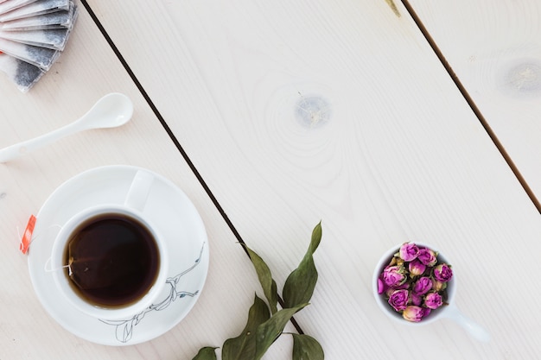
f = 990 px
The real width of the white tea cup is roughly 0.090 m.
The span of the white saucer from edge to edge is 0.147 m.
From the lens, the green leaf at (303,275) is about 0.807 m away.
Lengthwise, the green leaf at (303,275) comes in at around 0.073 m.
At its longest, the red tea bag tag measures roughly 0.032 m.
